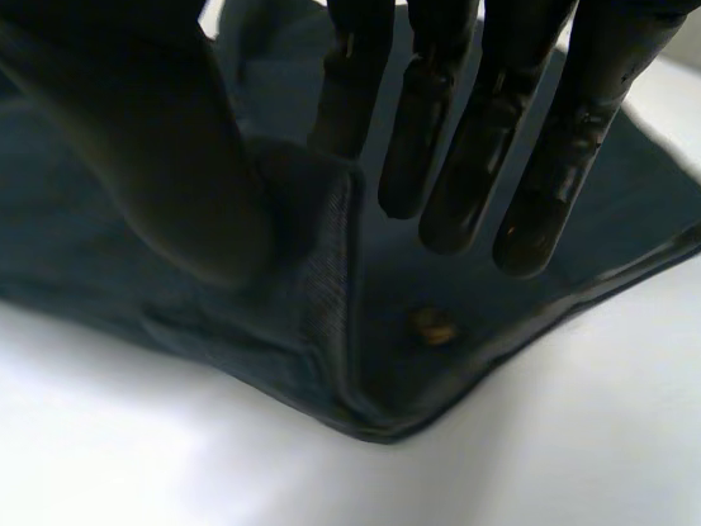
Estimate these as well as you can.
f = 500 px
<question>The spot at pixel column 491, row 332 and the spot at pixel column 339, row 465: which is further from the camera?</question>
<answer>spot at pixel column 491, row 332</answer>
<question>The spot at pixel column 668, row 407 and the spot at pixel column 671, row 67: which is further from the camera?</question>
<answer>spot at pixel column 671, row 67</answer>
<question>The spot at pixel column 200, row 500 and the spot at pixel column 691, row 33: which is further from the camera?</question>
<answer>spot at pixel column 691, row 33</answer>
